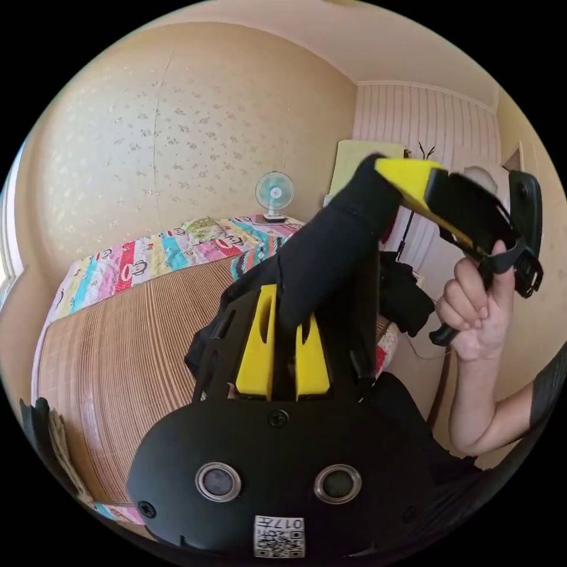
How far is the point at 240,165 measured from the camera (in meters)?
1.515

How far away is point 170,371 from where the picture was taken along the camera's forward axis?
0.429m

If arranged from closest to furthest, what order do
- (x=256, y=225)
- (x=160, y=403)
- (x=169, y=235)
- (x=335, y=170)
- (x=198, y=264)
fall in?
(x=160, y=403)
(x=198, y=264)
(x=169, y=235)
(x=256, y=225)
(x=335, y=170)

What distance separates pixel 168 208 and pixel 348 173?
2.571 metres

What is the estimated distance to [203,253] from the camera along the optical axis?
1105mm

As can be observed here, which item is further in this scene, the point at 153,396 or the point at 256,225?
the point at 256,225

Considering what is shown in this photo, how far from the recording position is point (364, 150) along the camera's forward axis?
1.842 meters

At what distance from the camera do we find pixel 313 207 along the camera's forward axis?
2.533 m

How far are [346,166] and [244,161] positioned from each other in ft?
5.509

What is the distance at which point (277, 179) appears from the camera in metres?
1.540

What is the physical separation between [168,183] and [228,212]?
0.754 metres

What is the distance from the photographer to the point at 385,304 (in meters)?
0.750

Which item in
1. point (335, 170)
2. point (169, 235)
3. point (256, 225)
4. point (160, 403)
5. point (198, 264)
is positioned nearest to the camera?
point (160, 403)

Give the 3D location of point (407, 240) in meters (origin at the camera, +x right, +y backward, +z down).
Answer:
(1.941, -2.186, -0.781)

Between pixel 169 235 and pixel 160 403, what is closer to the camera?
pixel 160 403

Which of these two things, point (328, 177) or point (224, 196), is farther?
point (328, 177)

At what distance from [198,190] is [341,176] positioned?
2.197m

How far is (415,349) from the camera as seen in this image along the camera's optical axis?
1.663 meters

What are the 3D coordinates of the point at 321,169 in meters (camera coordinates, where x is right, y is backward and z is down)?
(0.570, -2.219, -1.919)

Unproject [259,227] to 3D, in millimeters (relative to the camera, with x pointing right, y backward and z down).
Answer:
(-268, -1620, -630)

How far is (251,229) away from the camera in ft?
5.098

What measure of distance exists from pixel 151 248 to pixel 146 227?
1.274 feet

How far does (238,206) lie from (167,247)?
996mm
